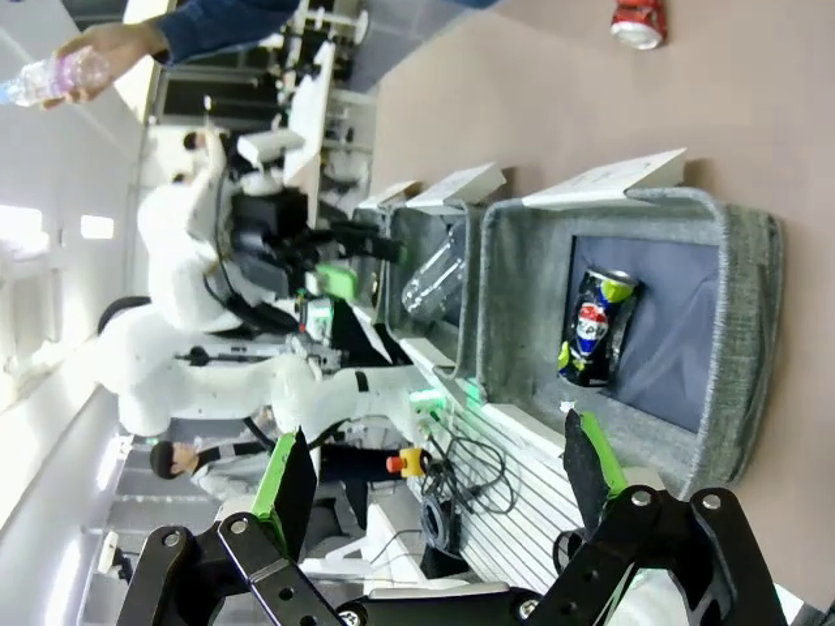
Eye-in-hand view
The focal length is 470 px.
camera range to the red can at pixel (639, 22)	34 cm
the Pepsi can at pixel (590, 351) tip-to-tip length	11 cm
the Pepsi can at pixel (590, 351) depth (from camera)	41 cm
